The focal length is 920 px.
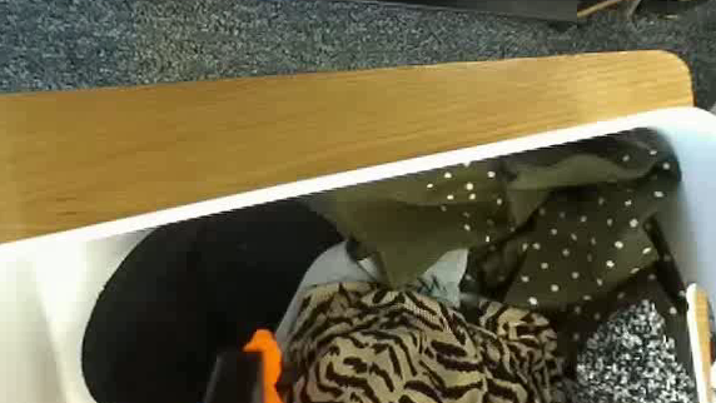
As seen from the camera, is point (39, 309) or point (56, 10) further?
point (56, 10)

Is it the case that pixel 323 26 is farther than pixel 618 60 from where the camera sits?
Yes

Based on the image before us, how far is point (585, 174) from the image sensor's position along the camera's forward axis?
1.561 ft

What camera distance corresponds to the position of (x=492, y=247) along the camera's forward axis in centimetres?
52.9

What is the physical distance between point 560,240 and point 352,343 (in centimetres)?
12.6

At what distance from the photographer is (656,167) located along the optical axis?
1.541 ft

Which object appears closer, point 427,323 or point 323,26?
point 427,323

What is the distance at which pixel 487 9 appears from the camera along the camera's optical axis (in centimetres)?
123.8

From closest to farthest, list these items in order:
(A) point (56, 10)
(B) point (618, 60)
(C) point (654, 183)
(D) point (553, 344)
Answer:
(C) point (654, 183), (D) point (553, 344), (B) point (618, 60), (A) point (56, 10)

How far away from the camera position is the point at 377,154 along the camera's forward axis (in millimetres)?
561

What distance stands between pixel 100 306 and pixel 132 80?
2.539 feet

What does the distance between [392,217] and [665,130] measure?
149 millimetres

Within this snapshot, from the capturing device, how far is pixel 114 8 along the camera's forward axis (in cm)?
123.6

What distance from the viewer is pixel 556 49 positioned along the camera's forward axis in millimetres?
1282

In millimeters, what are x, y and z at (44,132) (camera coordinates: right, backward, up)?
(-192, -562, 42)

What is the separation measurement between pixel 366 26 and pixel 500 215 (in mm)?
786

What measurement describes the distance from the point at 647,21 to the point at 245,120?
88.1 cm

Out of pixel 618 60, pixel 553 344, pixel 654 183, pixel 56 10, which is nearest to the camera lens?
pixel 654 183

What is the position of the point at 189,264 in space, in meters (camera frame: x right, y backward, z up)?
(-0.095, -0.516, -0.036)

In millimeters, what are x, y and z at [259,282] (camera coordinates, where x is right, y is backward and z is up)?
(-56, -517, -46)

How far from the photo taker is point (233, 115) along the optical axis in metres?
0.563

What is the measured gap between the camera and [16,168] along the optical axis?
55.7cm

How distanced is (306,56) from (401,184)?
2.594ft
